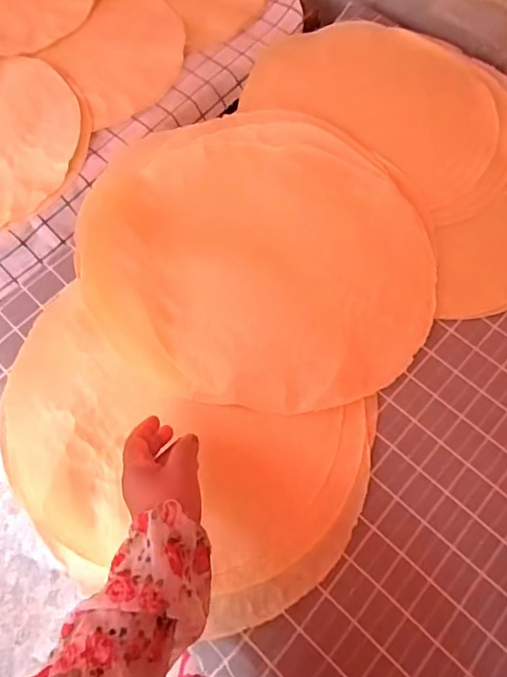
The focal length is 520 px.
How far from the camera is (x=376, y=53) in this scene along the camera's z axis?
766 mm

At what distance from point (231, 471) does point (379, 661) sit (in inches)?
8.62

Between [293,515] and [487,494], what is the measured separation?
20.4cm

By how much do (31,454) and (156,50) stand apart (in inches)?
25.29

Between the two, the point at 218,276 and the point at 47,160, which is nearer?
the point at 218,276

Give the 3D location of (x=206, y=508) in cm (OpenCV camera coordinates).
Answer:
(-4.7, 17.2, 52.9)

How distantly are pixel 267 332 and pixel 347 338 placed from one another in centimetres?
9.3

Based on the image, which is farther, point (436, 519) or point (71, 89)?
point (71, 89)

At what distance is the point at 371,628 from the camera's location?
493 millimetres

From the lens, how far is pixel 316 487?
1.756ft

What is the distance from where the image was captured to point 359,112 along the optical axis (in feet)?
2.53

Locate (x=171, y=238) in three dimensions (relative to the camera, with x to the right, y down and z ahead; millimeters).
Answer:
(-99, -121, 624)

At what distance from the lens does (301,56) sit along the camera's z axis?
0.77 metres

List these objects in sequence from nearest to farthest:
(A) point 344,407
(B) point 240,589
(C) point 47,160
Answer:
(B) point 240,589
(A) point 344,407
(C) point 47,160

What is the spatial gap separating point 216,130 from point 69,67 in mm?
297

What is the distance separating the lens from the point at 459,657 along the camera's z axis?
1.588 ft

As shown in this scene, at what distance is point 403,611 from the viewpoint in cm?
49.9

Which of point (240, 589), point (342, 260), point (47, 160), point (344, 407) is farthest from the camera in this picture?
point (47, 160)

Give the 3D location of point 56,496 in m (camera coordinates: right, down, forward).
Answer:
(-0.197, 0.158, 0.524)

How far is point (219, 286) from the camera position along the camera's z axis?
615 millimetres

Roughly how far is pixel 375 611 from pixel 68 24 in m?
0.95

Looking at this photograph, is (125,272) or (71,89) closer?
(125,272)

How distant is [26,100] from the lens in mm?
770
